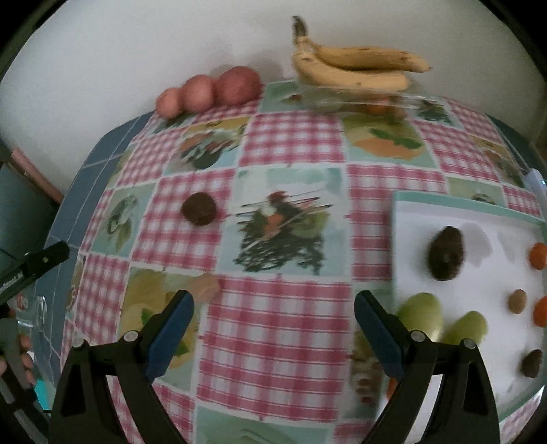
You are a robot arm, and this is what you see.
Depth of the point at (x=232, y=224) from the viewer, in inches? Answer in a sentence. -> The depth of the point at (x=232, y=224) is 8.3 in.
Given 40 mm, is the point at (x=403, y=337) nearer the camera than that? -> no
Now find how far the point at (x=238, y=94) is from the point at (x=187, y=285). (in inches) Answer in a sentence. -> From the point at (x=187, y=285) to the point at (x=238, y=94) it is 12.1 in.
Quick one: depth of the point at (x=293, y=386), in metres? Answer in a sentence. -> Relative to the camera, the point at (x=293, y=386) sits at a depth of 0.136 m.
